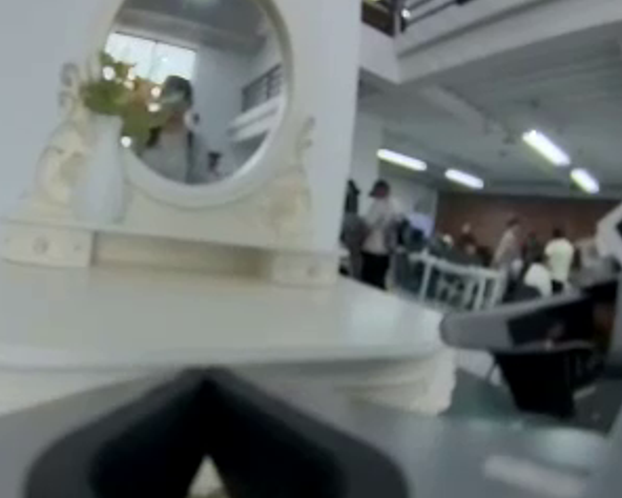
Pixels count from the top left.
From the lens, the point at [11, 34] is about 37 centimeters away.
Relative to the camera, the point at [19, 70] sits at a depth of 41 centimeters.
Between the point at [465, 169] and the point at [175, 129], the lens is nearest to the point at [175, 129].
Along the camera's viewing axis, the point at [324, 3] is 80 centimeters out.
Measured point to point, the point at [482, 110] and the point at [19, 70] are 500 centimeters apart.
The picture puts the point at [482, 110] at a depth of 414 centimeters.
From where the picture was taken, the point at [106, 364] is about 26 centimeters away.
